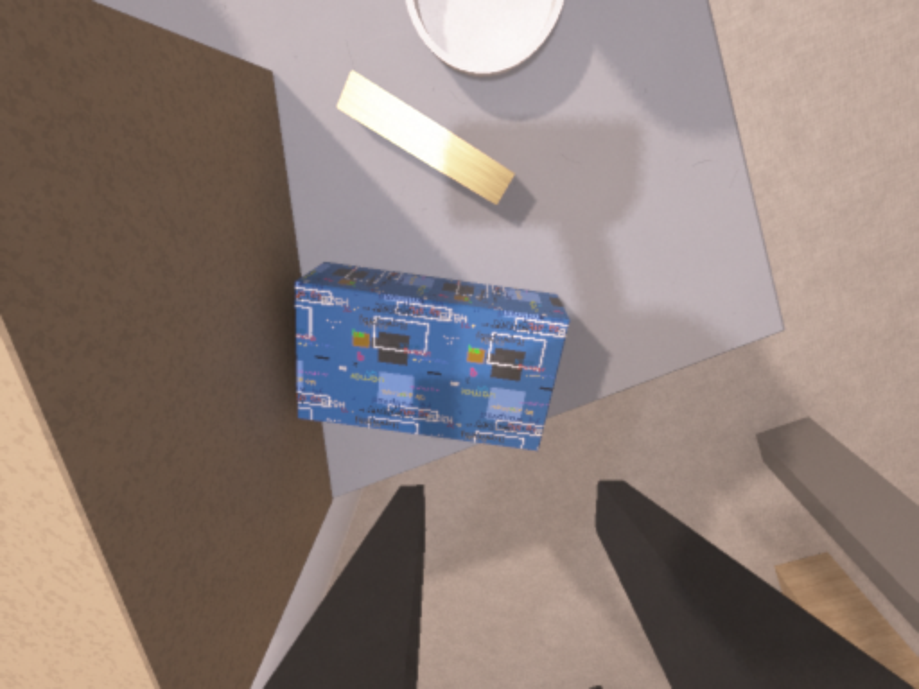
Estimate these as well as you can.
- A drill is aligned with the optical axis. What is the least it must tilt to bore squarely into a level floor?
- 23°
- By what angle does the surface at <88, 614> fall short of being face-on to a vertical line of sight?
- 0°
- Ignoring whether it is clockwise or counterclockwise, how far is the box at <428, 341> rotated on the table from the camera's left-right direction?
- 7°
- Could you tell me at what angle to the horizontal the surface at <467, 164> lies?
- 0°
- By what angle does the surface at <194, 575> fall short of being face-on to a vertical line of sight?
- 90°
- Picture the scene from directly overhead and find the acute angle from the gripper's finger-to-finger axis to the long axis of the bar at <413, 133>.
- 30°
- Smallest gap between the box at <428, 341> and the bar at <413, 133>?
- 0.039 m
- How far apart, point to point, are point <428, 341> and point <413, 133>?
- 0.086 m
